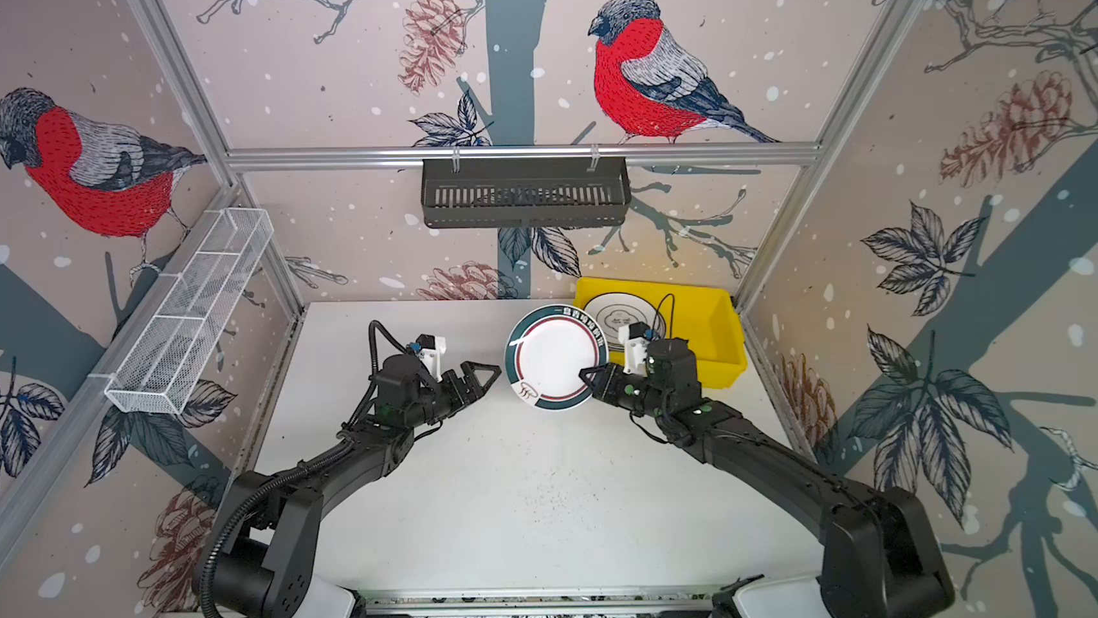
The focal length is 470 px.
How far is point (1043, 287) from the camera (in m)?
0.560
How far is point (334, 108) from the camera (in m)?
0.922
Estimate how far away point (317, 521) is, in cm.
47.4
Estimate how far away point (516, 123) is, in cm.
95.3
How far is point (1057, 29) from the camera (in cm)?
55.5
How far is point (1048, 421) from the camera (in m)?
0.566
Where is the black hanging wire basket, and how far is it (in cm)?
(473, 194), 110.4 cm
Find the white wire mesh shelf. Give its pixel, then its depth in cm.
(157, 374), 71.2 cm
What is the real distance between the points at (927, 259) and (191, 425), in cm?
127.5
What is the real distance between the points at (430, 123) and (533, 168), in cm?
22.8
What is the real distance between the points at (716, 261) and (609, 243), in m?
0.293
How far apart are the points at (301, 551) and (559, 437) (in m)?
0.621
